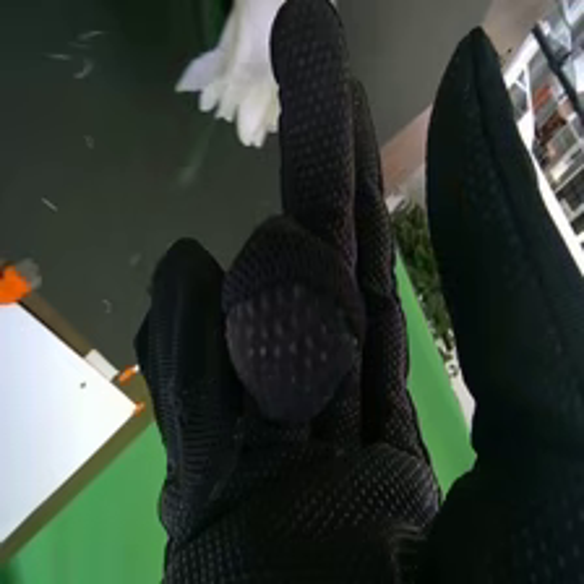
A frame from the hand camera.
Which is nearer to us in this shot, the spot at (76, 342) or the spot at (24, 496)?
Answer: spot at (76, 342)
I wonder if the spot at (204, 142) is further away from the camera than the spot at (160, 121).
Answer: yep
Compare the spot at (186, 222) with the spot at (66, 488): which one is closer to the camera?
Answer: spot at (186, 222)
